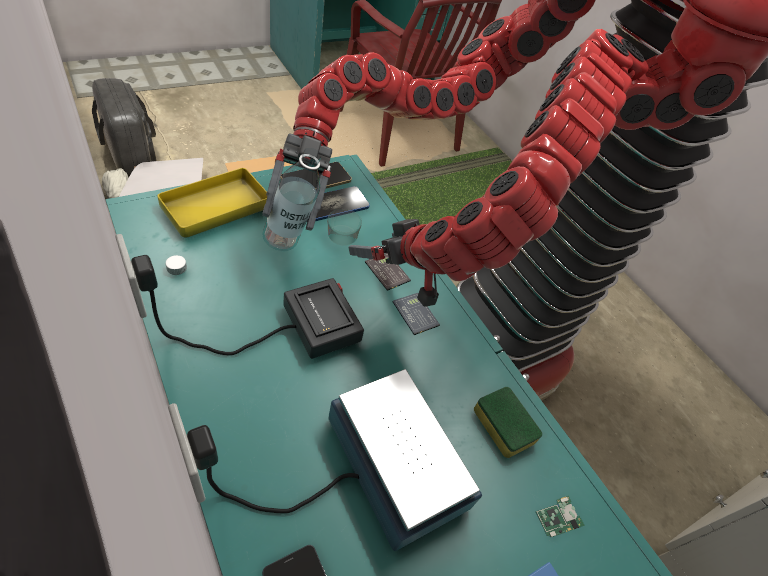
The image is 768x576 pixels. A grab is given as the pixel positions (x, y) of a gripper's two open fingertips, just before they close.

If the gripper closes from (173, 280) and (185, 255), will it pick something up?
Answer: Yes

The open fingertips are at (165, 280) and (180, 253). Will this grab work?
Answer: Yes

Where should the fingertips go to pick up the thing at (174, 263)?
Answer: [[159, 270], [193, 264]]

